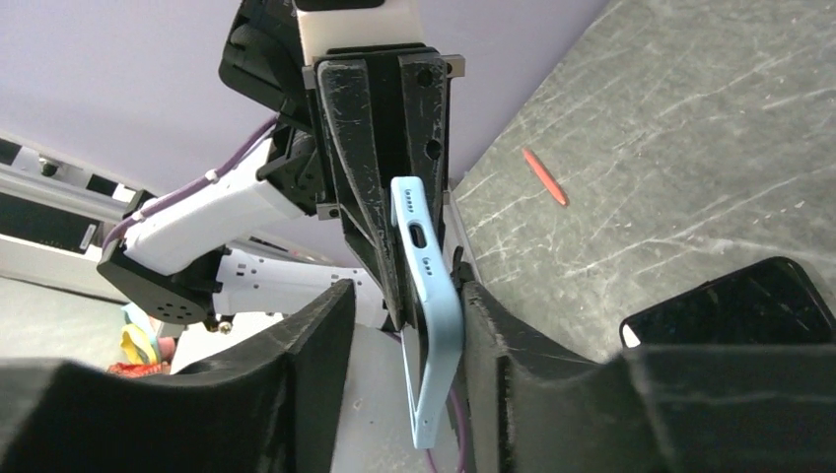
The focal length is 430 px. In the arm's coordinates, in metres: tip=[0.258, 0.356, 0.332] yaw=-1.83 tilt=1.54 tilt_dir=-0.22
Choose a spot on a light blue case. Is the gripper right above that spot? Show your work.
Light blue case: at (410, 212)
Spot straight below the gripper: (786, 424)
Error right in the image ≈ 0.009 m, after correcting for the viewing angle (in raw pixels, the point is left of the landing spot)
Error up in the image ≈ 0.025 m
Image right, in the arm's axes = (cos(yaw), sin(yaw)) = (cos(-1.83), sin(-1.83)) = (-0.256, -0.967)
Image up, in the arm's axes = (-sin(yaw), cos(yaw)) = (0.967, -0.256)
Move = error right × image right + error up × image up = 0.009 × (-0.256, -0.967) + 0.025 × (0.967, -0.256) = (0.022, -0.015) m
Goal = tip + move = (0.258, 0.356) + (0.022, -0.015) = (0.280, 0.341) m
Length of the move = √(0.022² + (-0.015)²) = 0.027 m
Lined up (within 0.02 m)? 0.027 ≥ 0.02, so no
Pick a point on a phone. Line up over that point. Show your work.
Phone: at (756, 307)
Spot straight below the gripper: (786, 424)
Error right in the image ≈ 0.019 m, after correcting for the viewing angle (in raw pixels, the point is left of the landing spot)
Error up in the image ≈ 0.079 m
Image right, in the arm's axes = (cos(yaw), sin(yaw)) = (cos(-1.83), sin(-1.83)) = (-0.256, -0.967)
Image up, in the arm's axes = (-sin(yaw), cos(yaw)) = (0.967, -0.256)
Move = error right × image right + error up × image up = 0.019 × (-0.256, -0.967) + 0.079 × (0.967, -0.256) = (0.072, -0.039) m
Goal = tip + move = (0.258, 0.356) + (0.072, -0.039) = (0.330, 0.317) m
Length of the move = √(0.072² + (-0.039)²) = 0.082 m
Lined up before moving (within 0.02 m)? 0.082 ≥ 0.02, so no
